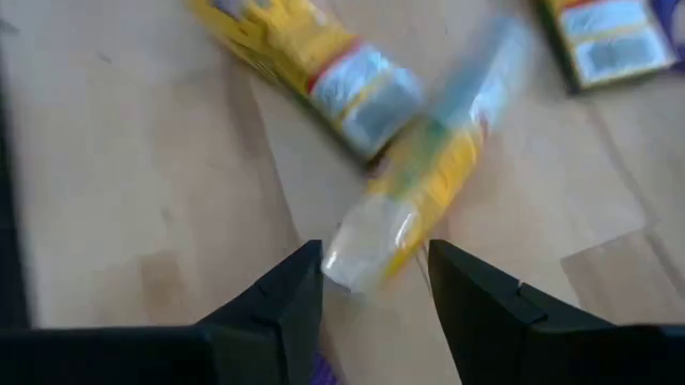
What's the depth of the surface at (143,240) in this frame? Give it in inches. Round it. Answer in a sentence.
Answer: The camera sees the surface at (143,240) at a depth of 5in.
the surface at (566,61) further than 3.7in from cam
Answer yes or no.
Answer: Yes
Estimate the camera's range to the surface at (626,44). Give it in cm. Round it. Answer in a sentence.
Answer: The surface at (626,44) sits 13cm from the camera.
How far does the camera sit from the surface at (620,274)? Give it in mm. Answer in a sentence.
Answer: The surface at (620,274) appears at a camera distance of 125mm.
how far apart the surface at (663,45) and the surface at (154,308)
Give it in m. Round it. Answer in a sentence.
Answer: Measured in 3D, the distance from the surface at (663,45) to the surface at (154,308) is 0.21m.
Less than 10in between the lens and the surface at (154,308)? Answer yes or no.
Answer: Yes
